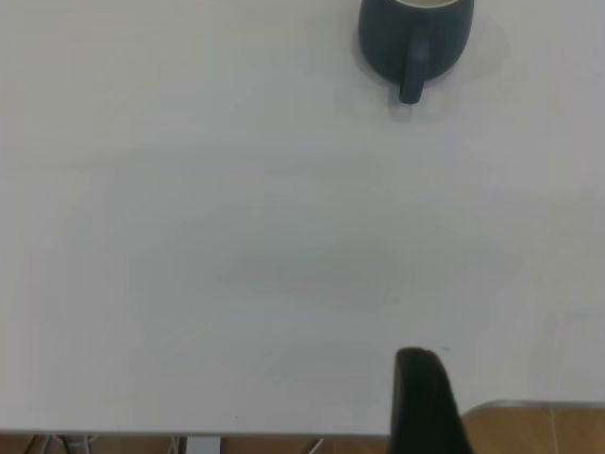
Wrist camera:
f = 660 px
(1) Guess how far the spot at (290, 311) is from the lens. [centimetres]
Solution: Approximately 49.4 centimetres.
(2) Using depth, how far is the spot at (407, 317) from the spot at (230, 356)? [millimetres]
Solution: About 135 millimetres, straight-line.
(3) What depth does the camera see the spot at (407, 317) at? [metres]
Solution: The camera is 0.491 metres from the spot at (407, 317).
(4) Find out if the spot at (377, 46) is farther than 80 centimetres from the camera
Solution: no
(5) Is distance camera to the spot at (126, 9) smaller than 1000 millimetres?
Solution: yes
